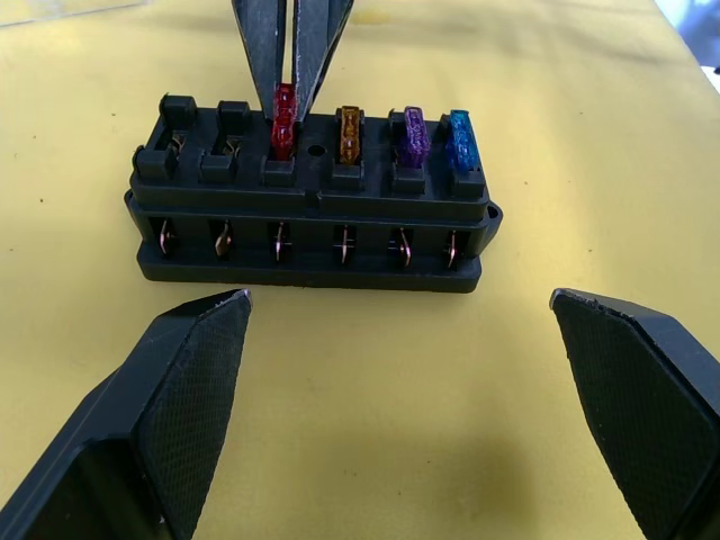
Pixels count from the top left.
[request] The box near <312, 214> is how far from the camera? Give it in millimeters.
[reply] 114 mm.
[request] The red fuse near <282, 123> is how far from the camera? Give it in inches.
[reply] 4.4 in from the camera.
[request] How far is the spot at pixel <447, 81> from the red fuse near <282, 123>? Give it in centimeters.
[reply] I'd say 10.7 cm.
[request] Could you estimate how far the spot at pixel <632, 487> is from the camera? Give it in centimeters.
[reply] Roughly 7.2 cm.
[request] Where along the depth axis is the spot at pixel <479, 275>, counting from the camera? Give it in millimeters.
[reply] About 123 mm.
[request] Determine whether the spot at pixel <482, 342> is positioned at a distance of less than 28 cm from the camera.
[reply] yes
